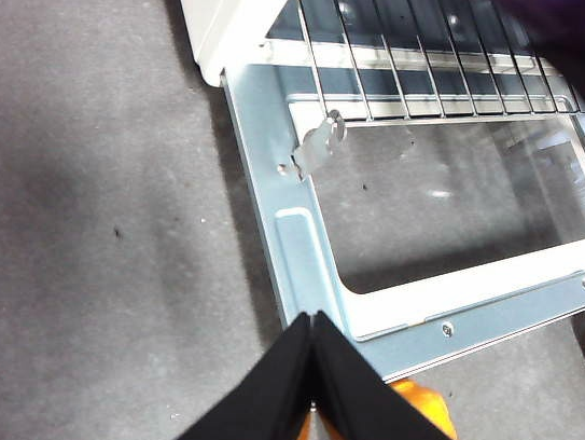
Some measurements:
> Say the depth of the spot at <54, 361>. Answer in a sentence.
Measured from the camera, the spot at <54, 361> is 20.9 cm away.
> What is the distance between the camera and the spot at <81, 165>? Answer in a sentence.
In camera coordinates, the spot at <81, 165> has a depth of 23.8 cm.
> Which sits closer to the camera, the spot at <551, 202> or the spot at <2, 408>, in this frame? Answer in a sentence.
From the camera's viewpoint, the closer of the spot at <551, 202> and the spot at <2, 408> is the spot at <2, 408>.
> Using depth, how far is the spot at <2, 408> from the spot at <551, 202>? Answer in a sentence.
The real-world distance between the spot at <2, 408> and the spot at <551, 202> is approximately 37.5 cm.
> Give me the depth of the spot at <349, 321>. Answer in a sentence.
In camera coordinates, the spot at <349, 321> has a depth of 22.8 cm.
